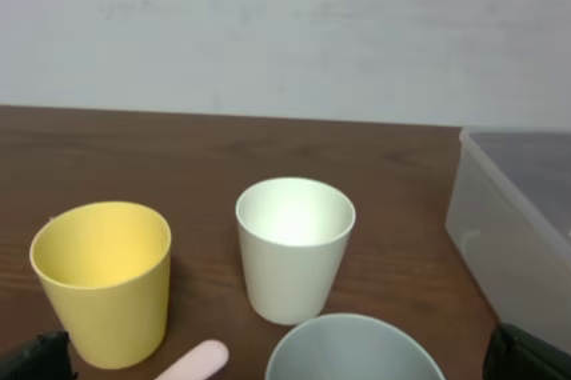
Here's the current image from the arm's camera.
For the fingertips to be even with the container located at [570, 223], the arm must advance 29 cm.
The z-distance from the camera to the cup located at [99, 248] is 28 cm.
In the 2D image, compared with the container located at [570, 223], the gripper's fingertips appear lower.
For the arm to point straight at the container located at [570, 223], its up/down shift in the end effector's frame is 13 cm down.
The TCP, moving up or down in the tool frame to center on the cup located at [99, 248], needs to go 8 cm down.
